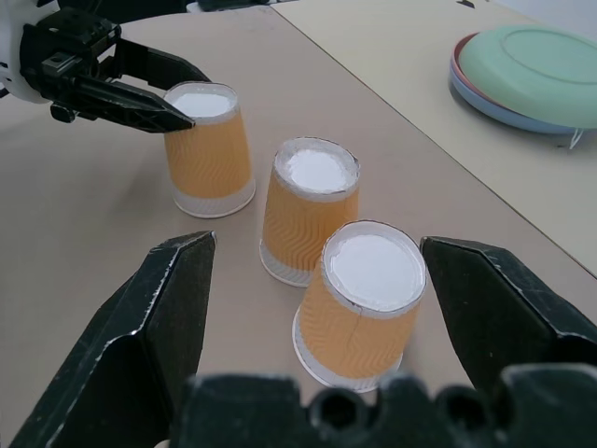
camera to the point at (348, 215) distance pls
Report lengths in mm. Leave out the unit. 238
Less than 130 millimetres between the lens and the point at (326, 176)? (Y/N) N
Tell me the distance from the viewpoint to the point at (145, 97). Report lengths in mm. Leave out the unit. 234
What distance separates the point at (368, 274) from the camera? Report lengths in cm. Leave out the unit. 17.9
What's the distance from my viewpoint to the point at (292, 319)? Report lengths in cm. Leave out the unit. 24.4
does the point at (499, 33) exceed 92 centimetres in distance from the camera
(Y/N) N
